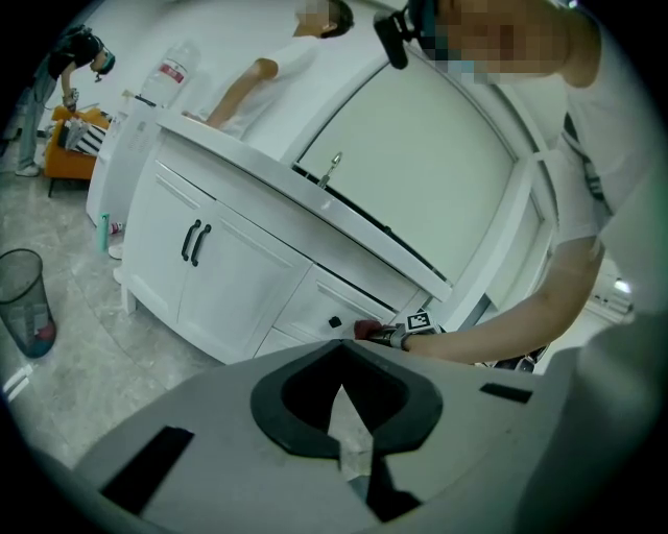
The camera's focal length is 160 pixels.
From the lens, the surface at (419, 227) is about 40.3 in away.
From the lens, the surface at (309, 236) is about 14.0 in away.
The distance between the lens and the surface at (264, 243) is 13.8 in.
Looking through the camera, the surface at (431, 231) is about 40.8 in away.
